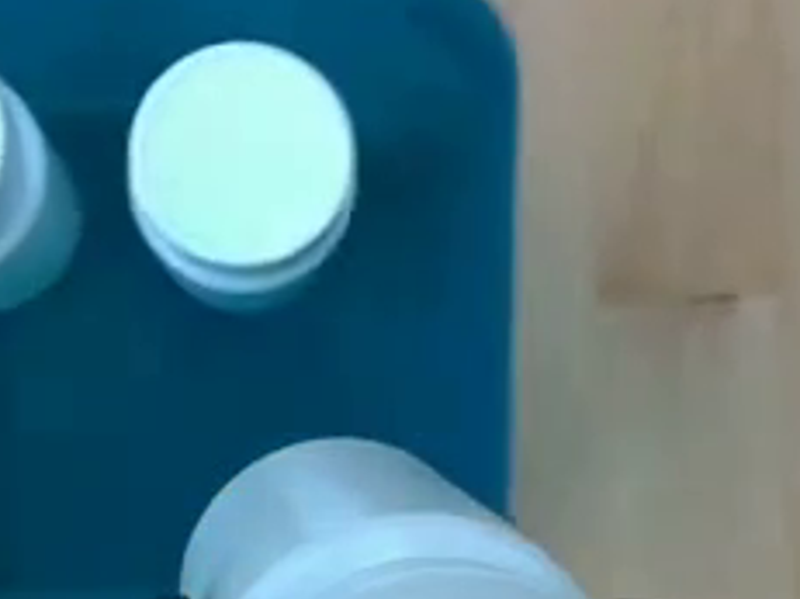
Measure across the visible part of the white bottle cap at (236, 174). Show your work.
Real size ~ 3.5 cm
Endpoints: (129, 174), (354, 174)
Size in the image = 354 - 129 = 225 px
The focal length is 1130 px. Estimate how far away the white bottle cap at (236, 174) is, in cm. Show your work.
Distance = focal length * real size / size in the image = 1130 * 3.5 / 225 = 17.6 cm
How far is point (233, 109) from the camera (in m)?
0.175
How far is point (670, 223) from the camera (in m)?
0.254
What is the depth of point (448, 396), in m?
0.198
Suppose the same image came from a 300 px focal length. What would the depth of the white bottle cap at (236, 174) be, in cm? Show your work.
Distance = focal length * real size / size in the image = 300 * 3.5 / 225 = 4.7 cm
